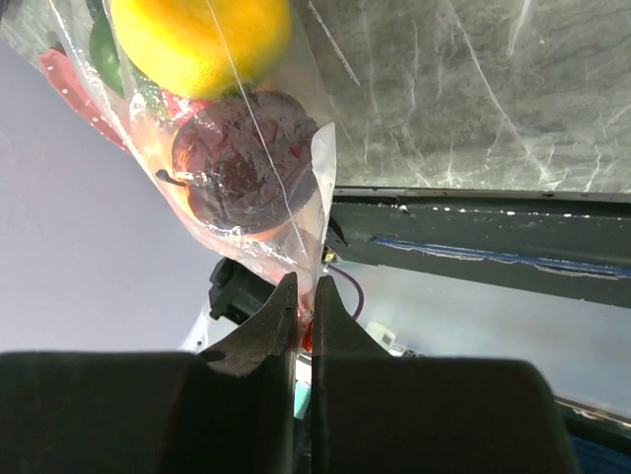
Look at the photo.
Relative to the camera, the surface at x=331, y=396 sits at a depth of 31 mm.
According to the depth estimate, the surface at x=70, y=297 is 612 mm from the camera.
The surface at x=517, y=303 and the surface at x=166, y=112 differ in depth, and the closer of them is the surface at x=166, y=112.
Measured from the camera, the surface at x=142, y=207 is 675 mm away.
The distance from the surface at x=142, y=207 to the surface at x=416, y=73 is 584 mm.
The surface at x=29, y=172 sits 559 mm from the camera.
